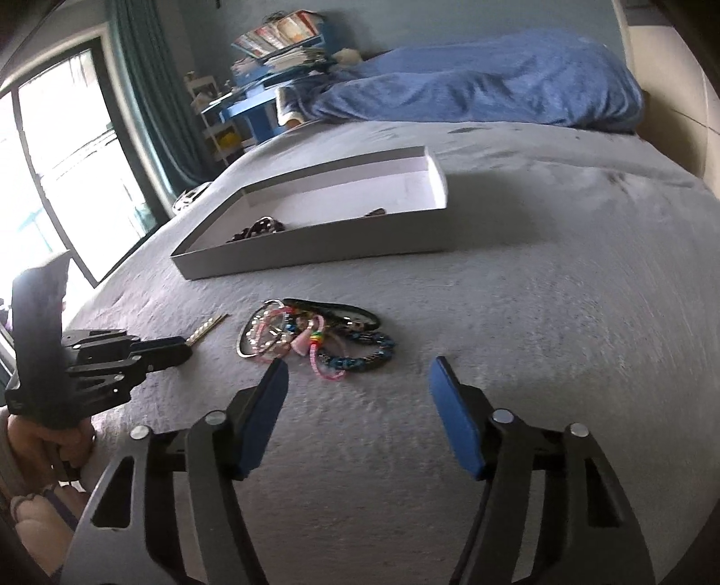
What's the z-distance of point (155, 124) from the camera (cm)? 126.8 cm
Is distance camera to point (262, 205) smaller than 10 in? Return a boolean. False
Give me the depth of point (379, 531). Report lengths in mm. 81 mm
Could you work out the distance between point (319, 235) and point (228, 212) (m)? 0.234 m
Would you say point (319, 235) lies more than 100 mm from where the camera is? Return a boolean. True
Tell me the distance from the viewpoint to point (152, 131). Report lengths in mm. 1284 mm
